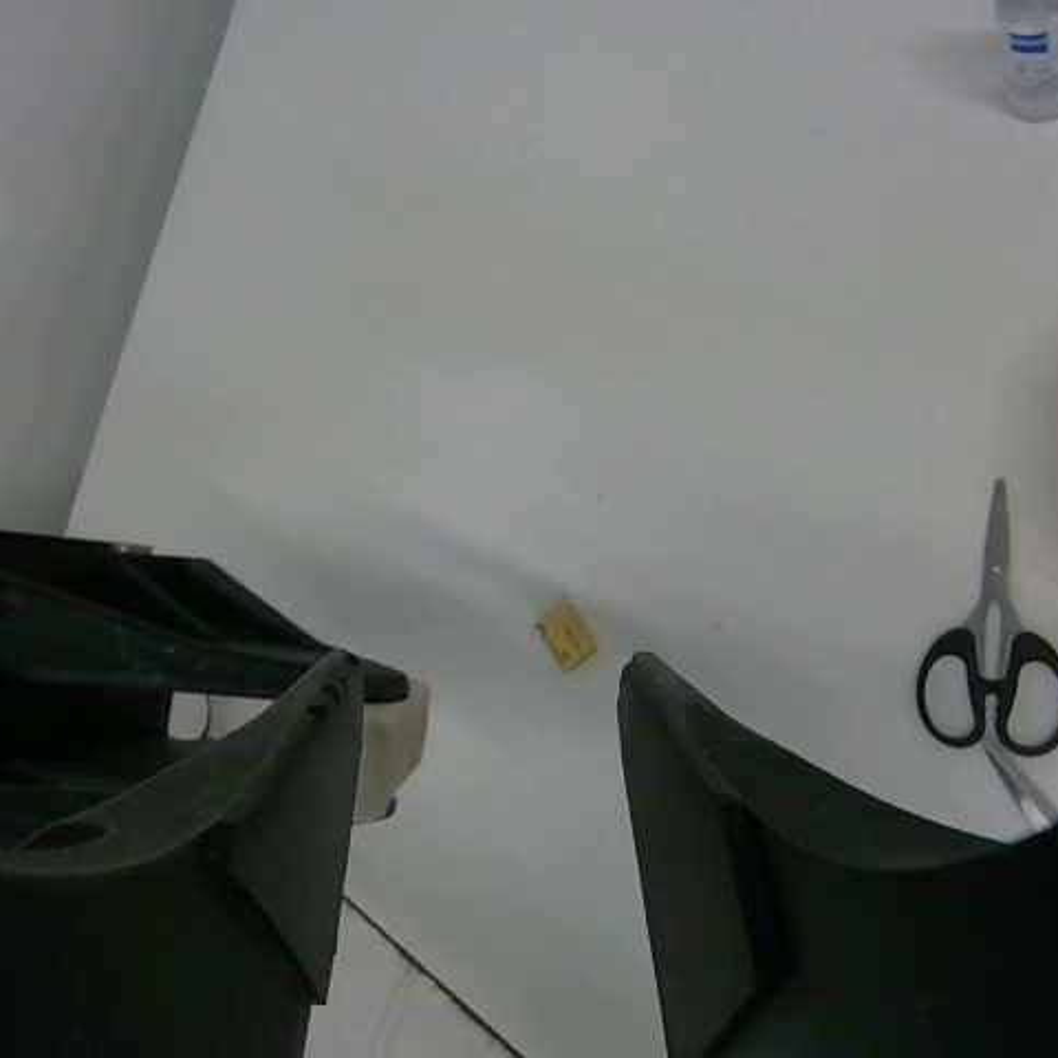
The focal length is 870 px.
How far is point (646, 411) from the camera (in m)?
0.470
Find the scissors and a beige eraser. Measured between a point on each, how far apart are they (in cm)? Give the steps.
Scissors: pixel (1023, 649), depth ≈ 35.9 cm
Beige eraser: pixel (567, 638), depth ≈ 47.2 cm
Offset in the image plane ≈ 18.3 cm
Depth offset = 47.2 - 35.9 = 11.3 cm
Total distance = sqrt(offset in the image plane^2 + depth offset^2) = sqrt(18.3^2 + 11.3^2) = 21.5 cm
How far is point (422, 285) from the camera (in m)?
0.567
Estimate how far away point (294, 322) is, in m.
0.631
